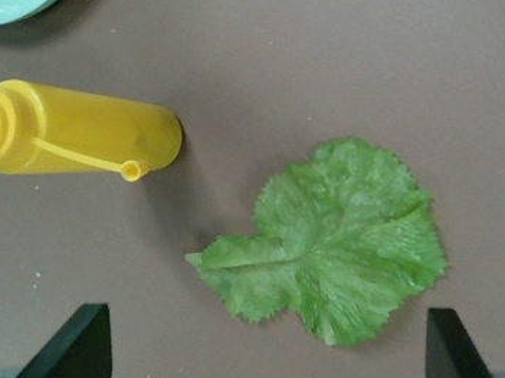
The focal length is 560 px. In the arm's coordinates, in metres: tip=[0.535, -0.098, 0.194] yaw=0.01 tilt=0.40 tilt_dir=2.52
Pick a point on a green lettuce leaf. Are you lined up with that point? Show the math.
Green lettuce leaf: pixel (346, 245)
Going straight down, the gripper lands at: (387, 248)
Gap right in the picture ≈ -0.026 m
Gap up in the picture ≈ 0.001 m
Picture right, in the arm's axes = (cos(yaw), sin(yaw)) = (cos(0.01), sin(0.01)) = (1.000, 0.010)
Picture up, in the arm's axes = (-sin(yaw), cos(yaw)) = (-0.010, 1.000)
Move = gap right × picture right + gap up × picture up = -0.026 × (1.000, 0.010) + 0.001 × (-0.010, 1.000) = (-0.026, 0.001) m
New position = tip + move = (0.535, -0.098) + (-0.026, 0.001) = (0.509, -0.097) m
Length of the move = √((-0.026)² + 0.001²) = 0.026 m
Lined up (within 0.02 m)? 0.026 ≥ 0.02, so no
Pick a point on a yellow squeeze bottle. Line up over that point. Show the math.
Yellow squeeze bottle: pixel (16, 127)
Going straight down, the gripper lands at: (387, 248)
Gap right in the picture ≈ -0.151 m
Gap up in the picture ≈ 0.069 m
Picture right, in the arm's axes = (cos(yaw), sin(yaw)) = (cos(0.01), sin(0.01)) = (1.000, 0.010)
Picture up, in the arm's axes = (-sin(yaw), cos(yaw)) = (-0.010, 1.000)
Move = gap right × picture right + gap up × picture up = -0.151 × (1.000, 0.010) + 0.069 × (-0.010, 1.000) = (-0.152, 0.067) m
New position = tip + move = (0.535, -0.098) + (-0.152, 0.067) = (0.383, -0.031) m
Length of the move = √((-0.152)² + 0.067²) = 0.166 m
Lined up before moving (within 0.02 m)? 0.166 ≥ 0.02, so no
